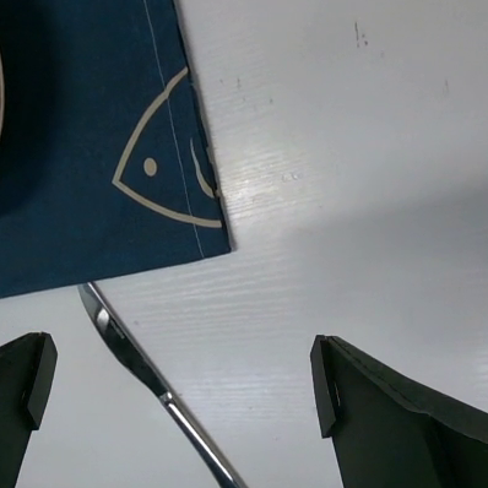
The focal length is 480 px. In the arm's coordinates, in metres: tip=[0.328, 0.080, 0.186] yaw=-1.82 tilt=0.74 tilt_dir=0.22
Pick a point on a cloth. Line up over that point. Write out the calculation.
Cloth: at (99, 188)
Spot straight below the gripper: (296, 257)
Offset right in the image ≈ -0.138 m
Offset up in the image ≈ 0.040 m
Image right, in the arm's axes = (cos(yaw), sin(yaw)) = (cos(-1.82), sin(-1.82)) = (-0.247, -0.969)
Image up, in the arm's axes = (-sin(yaw), cos(yaw)) = (0.969, -0.247)
Move = offset right × image right + offset up × image up = -0.138 × (-0.247, -0.969) + 0.040 × (0.969, -0.247) = (0.073, 0.124) m
New position = tip + move = (0.328, 0.080) + (0.073, 0.124) = (0.401, 0.204) m
Distance to move = √(0.073² + 0.124²) = 0.144 m
Lined up already (within 0.02 m)? 0.144 ≥ 0.02, so no
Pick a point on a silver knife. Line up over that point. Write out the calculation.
Silver knife: at (113, 332)
Spot straight below the gripper: (296, 257)
Offset right in the image ≈ -0.136 m
Offset up in the image ≈ -0.068 m
Image right, in the arm's axes = (cos(yaw), sin(yaw)) = (cos(-1.82), sin(-1.82)) = (-0.247, -0.969)
Image up, in the arm's axes = (-sin(yaw), cos(yaw)) = (0.969, -0.247)
Move = offset right × image right + offset up × image up = -0.136 × (-0.247, -0.969) + (-0.068) × (0.969, -0.247) = (-0.032, 0.149) m
New position = tip + move = (0.328, 0.080) + (-0.032, 0.149) = (0.296, 0.229) m
Distance to move = √((-0.032)² + 0.149²) = 0.152 m
Lined up already (within 0.02 m)? 0.152 ≥ 0.02, so no
